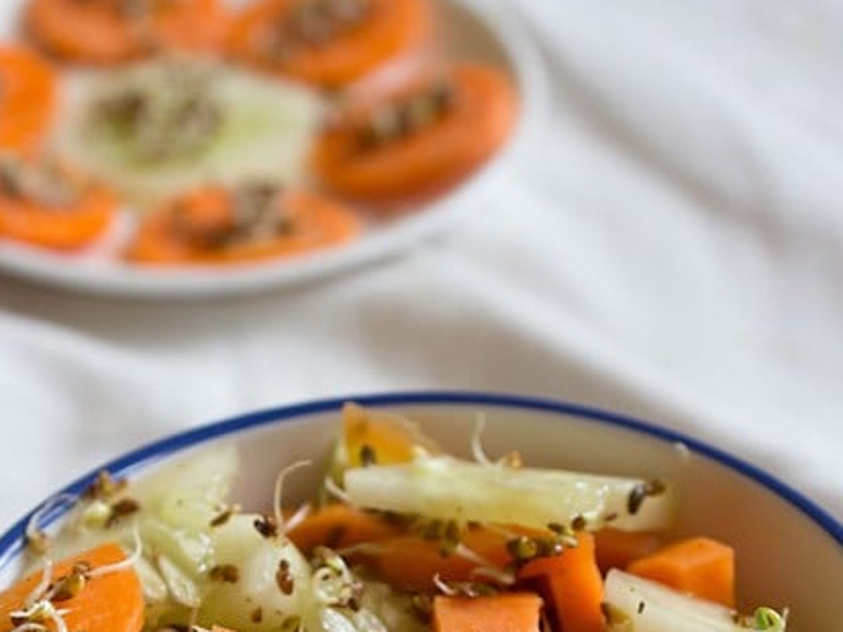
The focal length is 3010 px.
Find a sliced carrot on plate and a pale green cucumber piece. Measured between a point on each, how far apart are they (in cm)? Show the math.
Sliced carrot on plate: at (239, 225), depth ≈ 64.9 cm
Pale green cucumber piece: at (509, 494), depth ≈ 41.3 cm
Offset in the image plane ≈ 8.4 cm
Depth offset = 64.9 - 41.3 = 23.6 cm
Distance = √(offset in the image plane² + depth offset²) = √(8.4² + 23.6²) = 25.1 cm
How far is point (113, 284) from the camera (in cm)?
62.0
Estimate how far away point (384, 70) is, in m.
0.721
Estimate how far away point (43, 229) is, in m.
0.639
